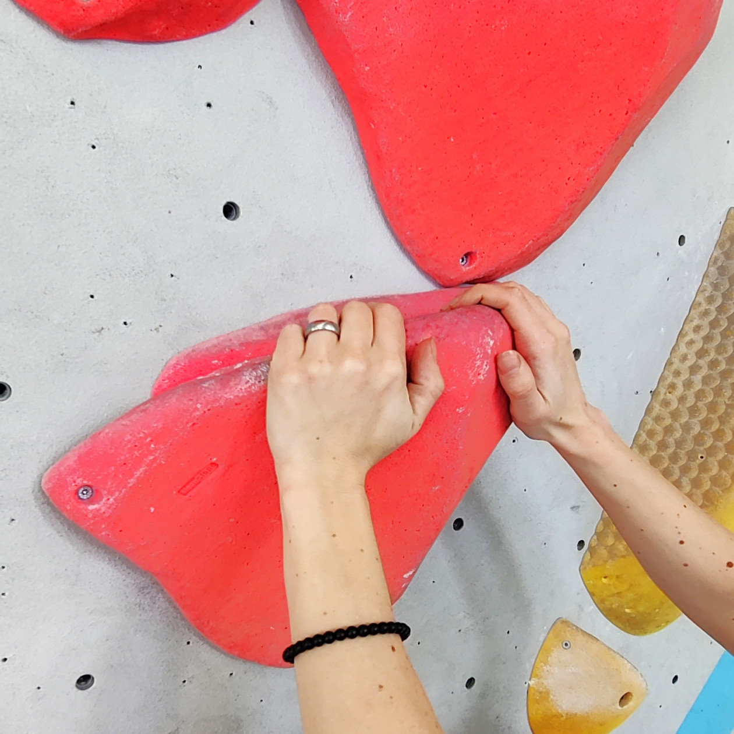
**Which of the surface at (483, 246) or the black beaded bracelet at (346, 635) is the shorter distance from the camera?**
black beaded bracelet at (346, 635)

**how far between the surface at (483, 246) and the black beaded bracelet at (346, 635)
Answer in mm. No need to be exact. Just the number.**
356

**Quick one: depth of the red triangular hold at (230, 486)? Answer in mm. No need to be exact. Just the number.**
677

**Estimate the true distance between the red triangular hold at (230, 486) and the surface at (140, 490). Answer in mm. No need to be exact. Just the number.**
63

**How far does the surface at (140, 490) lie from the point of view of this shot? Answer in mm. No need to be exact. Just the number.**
650

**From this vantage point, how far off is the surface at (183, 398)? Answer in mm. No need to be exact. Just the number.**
646

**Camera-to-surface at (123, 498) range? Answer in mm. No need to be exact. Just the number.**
649

